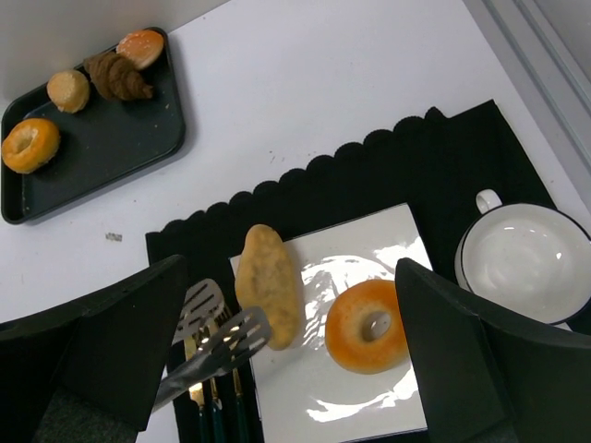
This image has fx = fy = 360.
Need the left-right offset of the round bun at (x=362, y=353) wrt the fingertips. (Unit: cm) Right: 6.0 cm
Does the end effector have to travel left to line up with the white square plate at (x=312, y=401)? No
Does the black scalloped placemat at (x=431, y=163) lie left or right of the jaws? Right
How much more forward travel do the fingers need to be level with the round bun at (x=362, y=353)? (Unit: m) 0.040 m
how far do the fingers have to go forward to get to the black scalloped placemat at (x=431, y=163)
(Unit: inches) 8.8 in
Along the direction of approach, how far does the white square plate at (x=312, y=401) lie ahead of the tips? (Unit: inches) 0.5 in
